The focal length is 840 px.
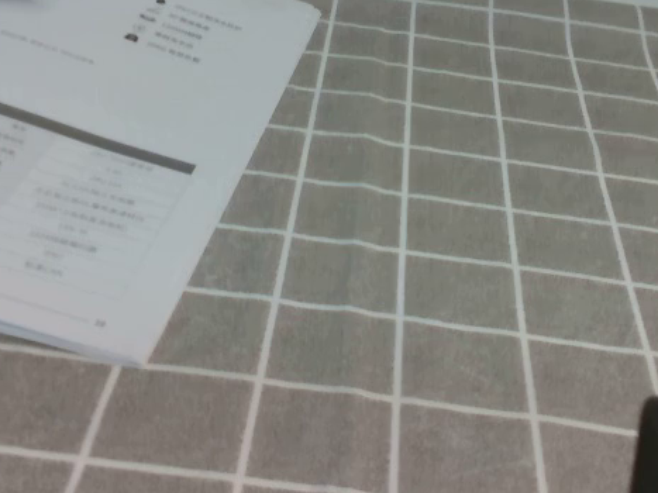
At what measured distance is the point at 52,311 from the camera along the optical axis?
30.6 cm

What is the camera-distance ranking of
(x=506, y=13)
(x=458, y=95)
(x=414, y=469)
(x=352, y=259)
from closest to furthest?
1. (x=414, y=469)
2. (x=352, y=259)
3. (x=458, y=95)
4. (x=506, y=13)

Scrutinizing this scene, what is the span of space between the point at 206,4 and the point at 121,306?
9.36 inches

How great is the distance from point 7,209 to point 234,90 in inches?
5.42

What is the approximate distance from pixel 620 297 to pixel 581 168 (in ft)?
0.302

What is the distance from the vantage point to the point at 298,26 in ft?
1.623

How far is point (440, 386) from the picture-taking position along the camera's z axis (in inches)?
11.89

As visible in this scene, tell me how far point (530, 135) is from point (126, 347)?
0.788 ft

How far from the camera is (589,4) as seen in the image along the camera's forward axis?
560 millimetres

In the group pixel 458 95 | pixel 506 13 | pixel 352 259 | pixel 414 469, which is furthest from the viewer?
pixel 506 13

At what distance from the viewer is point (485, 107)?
17.80 inches

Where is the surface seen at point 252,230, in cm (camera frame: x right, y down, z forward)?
(-3.2, -0.7, 35.5)

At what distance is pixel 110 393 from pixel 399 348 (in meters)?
0.103

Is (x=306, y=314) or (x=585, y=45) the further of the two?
(x=585, y=45)

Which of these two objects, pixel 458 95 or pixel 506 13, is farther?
pixel 506 13

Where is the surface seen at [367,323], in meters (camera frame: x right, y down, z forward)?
(0.014, 0.029, 0.322)

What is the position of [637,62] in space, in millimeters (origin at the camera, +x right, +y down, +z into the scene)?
(187, -112, 510)

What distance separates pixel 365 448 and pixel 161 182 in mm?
155

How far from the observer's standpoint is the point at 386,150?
412mm

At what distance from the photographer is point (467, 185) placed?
0.397 meters

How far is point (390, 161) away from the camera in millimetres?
405

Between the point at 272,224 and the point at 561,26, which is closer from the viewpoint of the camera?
the point at 272,224

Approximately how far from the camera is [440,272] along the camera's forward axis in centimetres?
34.8
